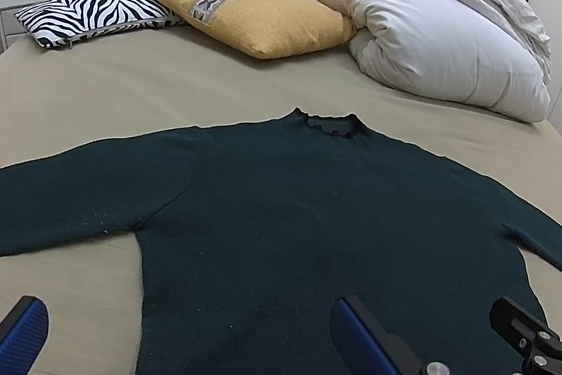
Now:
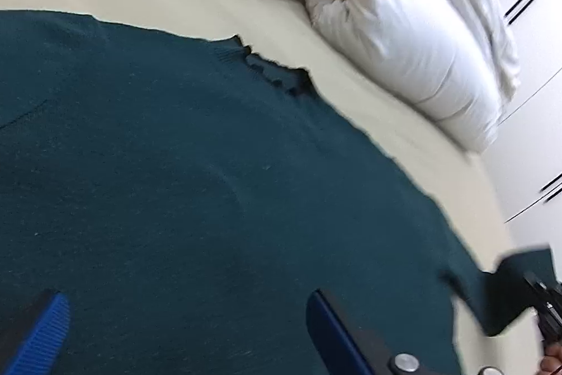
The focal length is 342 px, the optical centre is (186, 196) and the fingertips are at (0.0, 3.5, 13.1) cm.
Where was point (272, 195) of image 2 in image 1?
[340, 210]
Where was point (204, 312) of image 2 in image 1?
[303, 282]
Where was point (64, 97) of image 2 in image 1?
[197, 181]
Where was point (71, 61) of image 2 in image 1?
[193, 159]
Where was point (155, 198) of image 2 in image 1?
[263, 225]
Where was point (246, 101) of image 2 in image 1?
[311, 153]
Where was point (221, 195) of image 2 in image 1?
[305, 216]
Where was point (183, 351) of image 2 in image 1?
[293, 305]
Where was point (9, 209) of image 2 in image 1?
[184, 243]
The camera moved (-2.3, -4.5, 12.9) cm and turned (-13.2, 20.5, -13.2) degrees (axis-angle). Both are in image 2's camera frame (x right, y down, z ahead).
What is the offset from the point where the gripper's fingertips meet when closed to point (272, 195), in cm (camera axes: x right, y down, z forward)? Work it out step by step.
In image 1: (340, 210)
Lens distortion: too large to triangulate
Depth by eye ≈ 23.2 cm
Right of the camera = (x − centre x) × depth / focal length = (272 − 186) × 23.2 / 342 = 5.8 cm
Down from the camera = (y − centre y) × depth / focal length = (195 − 196) × 23.2 / 342 = -0.1 cm
From the fingertips = (right, down, depth) − fingertips = (5.8, -0.1, 23.2) − (0.0, 3.5, 13.1) = (5.8, -3.6, 10.1) cm
Between the fingers? no
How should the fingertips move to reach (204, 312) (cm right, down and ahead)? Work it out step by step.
In image 1: (303, 282)
Lens distortion: small
Corrected for the turn = (303, 282) rotated by (13.2, -20.5, 13.2) degrees = (163, 208)
Shift in y = 208 − 312 = -104 px
Pixels from centre = 208 − 196 = 12 px
Depth = (focal length × move down − pixels from centre × move ahead) / shift = (342 × (-4.5) − 12 × 12.9) / (-104) = (-1539 − 154.8) / (-104) = -1693.8 / (-104) = 16.3 cm
Right of the camera ≈ 0.9 cm
Down from the camera ≈ 5.8 cm
From the fingertips = (right, down, depth) − fingertips = (0.9, 5.8, 16.3) − (0.0, 3.5, 13.1) = (0.9, 2.3, 3.2) cm
Between the fingers? no
